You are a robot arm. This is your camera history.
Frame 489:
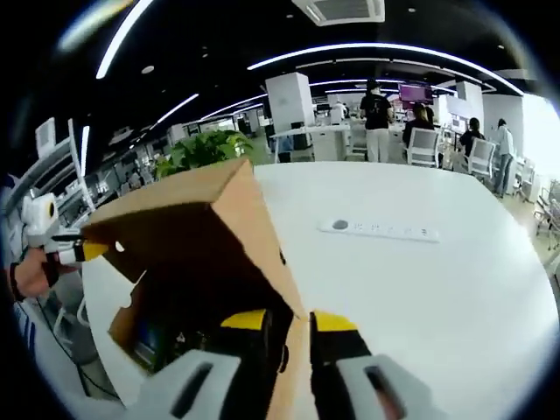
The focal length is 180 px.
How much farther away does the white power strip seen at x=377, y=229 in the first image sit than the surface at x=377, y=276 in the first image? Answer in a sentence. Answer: My estimate is 4.2 inches.
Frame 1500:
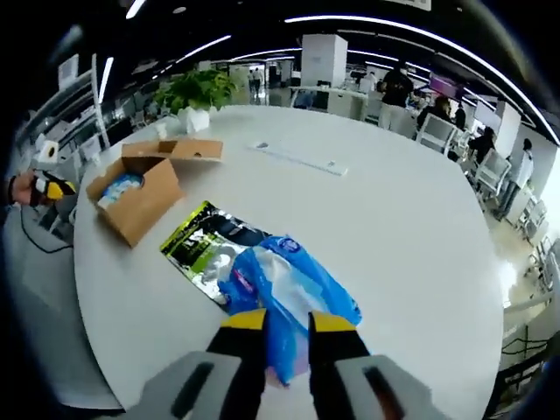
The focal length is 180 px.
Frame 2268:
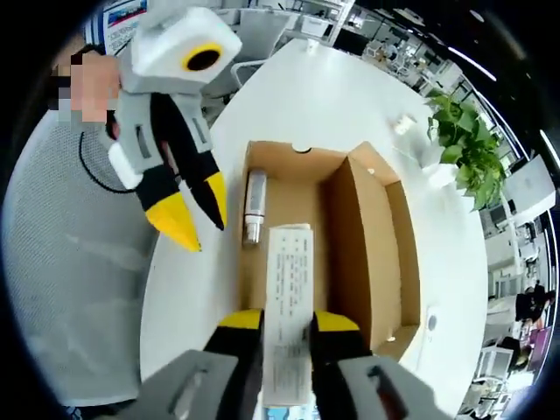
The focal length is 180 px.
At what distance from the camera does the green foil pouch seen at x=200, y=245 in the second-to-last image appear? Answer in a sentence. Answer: I'd estimate 9.6 inches.
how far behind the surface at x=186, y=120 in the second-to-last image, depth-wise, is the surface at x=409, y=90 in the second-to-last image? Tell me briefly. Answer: Something like 36.4 inches.
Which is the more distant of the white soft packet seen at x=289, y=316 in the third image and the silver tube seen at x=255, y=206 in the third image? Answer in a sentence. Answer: The silver tube is deeper.
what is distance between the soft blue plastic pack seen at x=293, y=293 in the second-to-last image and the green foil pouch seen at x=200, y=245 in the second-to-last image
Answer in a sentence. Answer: It comes to 6.9 inches.
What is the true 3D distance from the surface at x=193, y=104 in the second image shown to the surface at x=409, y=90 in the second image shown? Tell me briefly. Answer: ~101.7 inches
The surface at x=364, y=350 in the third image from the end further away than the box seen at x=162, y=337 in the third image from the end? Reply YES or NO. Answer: NO
